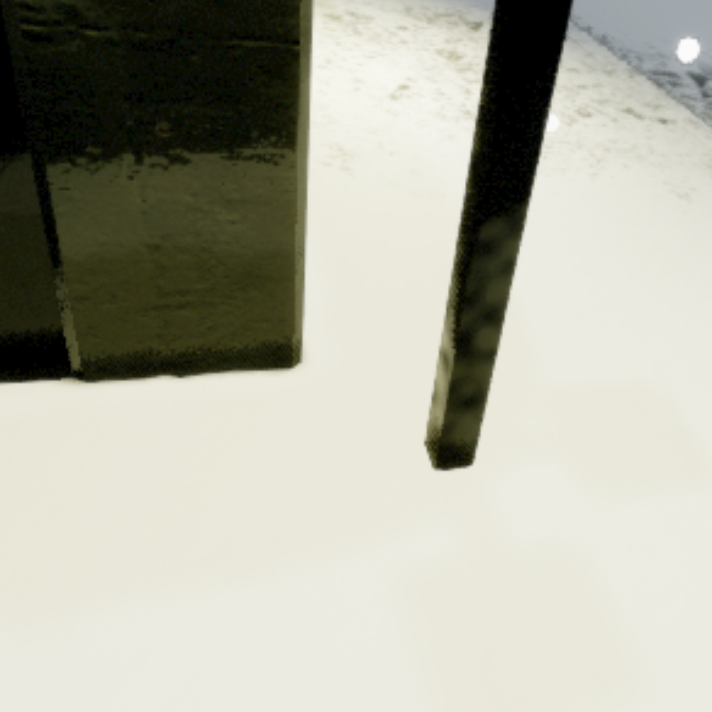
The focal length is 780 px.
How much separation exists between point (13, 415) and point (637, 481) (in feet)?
8.80

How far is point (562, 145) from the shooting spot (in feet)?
21.5

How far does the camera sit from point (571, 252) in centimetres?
500

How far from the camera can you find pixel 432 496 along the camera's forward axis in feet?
10.7

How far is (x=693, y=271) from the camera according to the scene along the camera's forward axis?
16.2 feet

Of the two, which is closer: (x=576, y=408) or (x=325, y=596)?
(x=325, y=596)

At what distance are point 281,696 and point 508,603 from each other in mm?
856

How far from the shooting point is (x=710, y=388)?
395 centimetres

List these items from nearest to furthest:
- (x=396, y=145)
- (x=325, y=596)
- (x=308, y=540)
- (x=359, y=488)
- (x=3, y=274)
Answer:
(x=325, y=596)
(x=308, y=540)
(x=359, y=488)
(x=3, y=274)
(x=396, y=145)

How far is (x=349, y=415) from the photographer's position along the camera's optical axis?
3.64m

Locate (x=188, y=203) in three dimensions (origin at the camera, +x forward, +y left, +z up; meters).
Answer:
(3.27, 0.63, 0.60)

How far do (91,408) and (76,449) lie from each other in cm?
26

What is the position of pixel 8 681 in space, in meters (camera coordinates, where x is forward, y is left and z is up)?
(2.62, 1.03, -1.00)

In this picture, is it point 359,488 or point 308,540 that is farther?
point 359,488

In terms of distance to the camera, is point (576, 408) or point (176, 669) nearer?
point (176, 669)

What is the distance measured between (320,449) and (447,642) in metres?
1.06

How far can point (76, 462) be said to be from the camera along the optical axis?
3337 mm

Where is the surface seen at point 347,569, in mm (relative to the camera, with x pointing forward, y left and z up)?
(2962, 10, -797)

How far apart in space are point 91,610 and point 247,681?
0.60 metres

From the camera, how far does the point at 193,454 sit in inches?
134

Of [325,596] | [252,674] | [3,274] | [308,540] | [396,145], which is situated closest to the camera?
[252,674]

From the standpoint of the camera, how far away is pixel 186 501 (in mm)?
3207

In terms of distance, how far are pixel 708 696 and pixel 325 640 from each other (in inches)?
53.4
